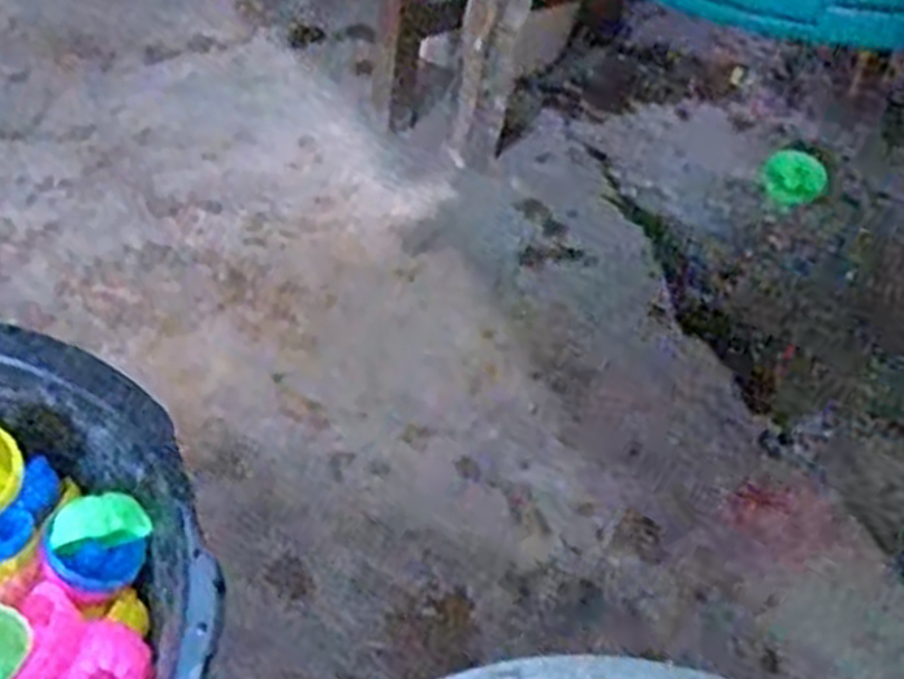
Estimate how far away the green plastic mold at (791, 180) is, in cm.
115.9
